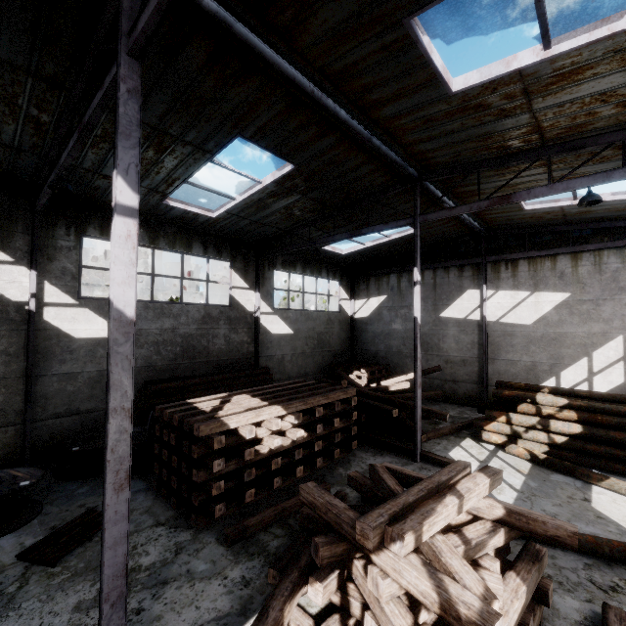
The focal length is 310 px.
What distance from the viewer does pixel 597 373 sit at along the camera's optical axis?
1259cm

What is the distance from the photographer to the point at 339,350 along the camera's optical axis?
1973 centimetres

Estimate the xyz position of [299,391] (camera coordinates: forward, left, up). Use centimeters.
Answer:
(972, 41, -244)

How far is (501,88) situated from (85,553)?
11236 mm

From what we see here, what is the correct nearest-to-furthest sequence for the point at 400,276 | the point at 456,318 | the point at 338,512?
the point at 338,512
the point at 456,318
the point at 400,276

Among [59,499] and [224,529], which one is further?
[59,499]

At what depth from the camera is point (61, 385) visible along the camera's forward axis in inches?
374

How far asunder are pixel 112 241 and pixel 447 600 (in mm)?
4901

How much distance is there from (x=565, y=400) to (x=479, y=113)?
29.2ft

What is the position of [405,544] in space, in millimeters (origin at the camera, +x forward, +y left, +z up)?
(3258, -962, -2408)

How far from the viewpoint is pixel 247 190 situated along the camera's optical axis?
1023 cm

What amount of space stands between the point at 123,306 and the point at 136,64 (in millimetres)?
2921

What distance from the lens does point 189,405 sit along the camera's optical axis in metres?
7.82

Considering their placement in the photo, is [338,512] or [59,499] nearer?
[338,512]

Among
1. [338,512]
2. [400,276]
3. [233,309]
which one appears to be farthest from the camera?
[400,276]

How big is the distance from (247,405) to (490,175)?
9.55 metres

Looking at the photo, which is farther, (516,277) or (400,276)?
(400,276)

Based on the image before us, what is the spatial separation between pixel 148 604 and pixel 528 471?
9458 mm

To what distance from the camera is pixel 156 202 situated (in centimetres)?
1037

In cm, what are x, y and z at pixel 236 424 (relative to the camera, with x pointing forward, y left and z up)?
(687, 168, -244)

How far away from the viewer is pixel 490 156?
819cm

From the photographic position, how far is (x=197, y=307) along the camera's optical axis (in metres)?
12.8

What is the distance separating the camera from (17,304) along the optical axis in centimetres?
881
